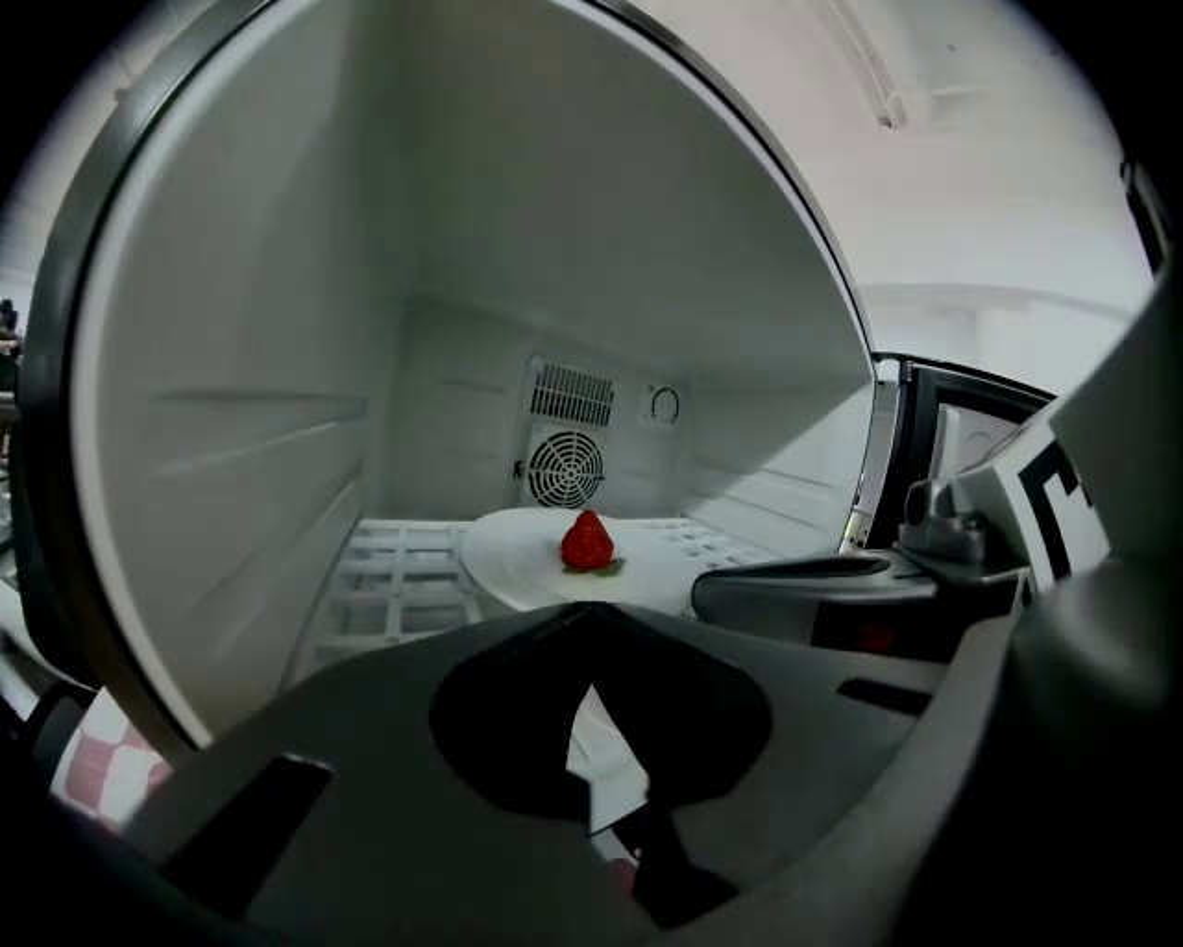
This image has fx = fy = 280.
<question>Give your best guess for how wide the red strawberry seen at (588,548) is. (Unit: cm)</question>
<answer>3.0 cm.</answer>
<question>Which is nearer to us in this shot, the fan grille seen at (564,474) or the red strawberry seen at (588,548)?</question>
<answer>The red strawberry.</answer>
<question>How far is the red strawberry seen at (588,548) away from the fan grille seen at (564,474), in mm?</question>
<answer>108 mm.</answer>
